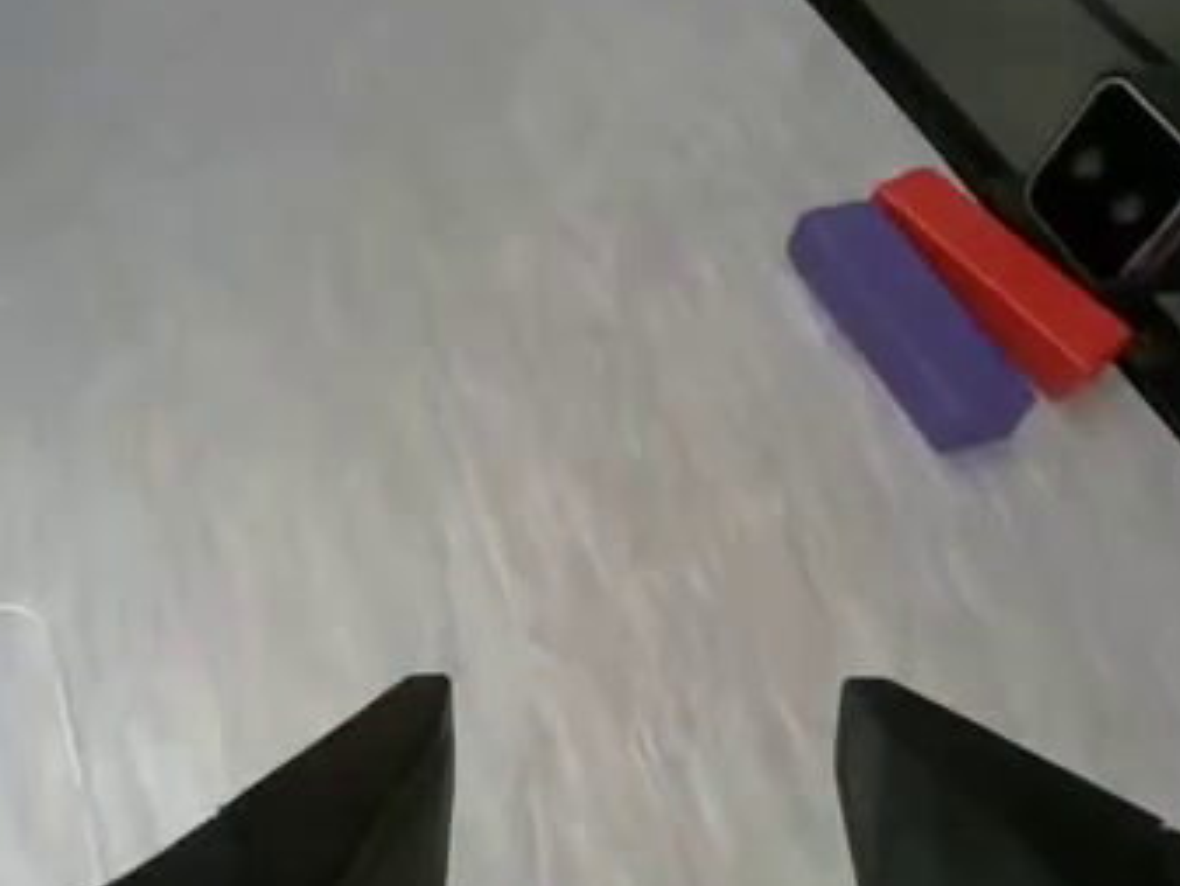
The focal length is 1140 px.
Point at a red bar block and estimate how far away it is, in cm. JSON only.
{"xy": [1055, 334], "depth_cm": 28.7}
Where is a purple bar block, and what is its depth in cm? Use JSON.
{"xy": [926, 348], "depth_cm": 27.8}
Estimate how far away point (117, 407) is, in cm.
25.2
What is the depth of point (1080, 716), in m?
0.242
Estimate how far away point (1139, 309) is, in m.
0.306
